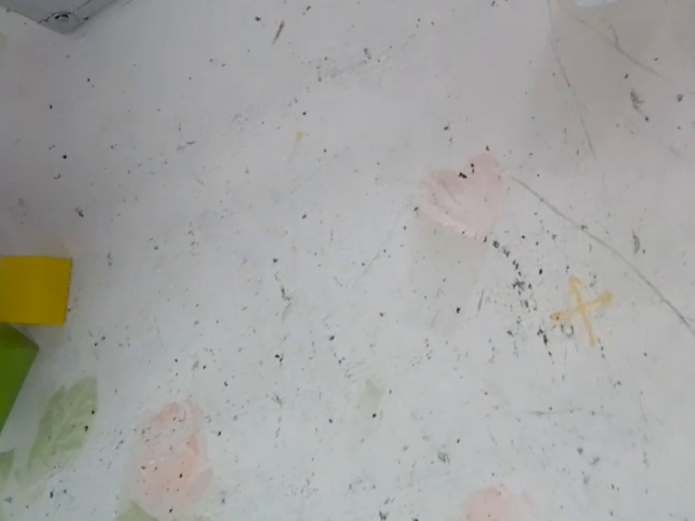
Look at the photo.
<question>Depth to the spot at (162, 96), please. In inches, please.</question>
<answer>~14.2 inches</answer>
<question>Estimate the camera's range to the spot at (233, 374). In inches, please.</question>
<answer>~12.9 inches</answer>
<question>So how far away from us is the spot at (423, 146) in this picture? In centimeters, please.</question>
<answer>~29.0 centimeters</answer>
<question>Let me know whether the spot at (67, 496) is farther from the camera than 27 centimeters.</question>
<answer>Yes</answer>
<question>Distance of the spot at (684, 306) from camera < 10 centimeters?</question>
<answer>No</answer>
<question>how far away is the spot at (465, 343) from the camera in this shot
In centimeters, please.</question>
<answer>~27.6 centimeters</answer>
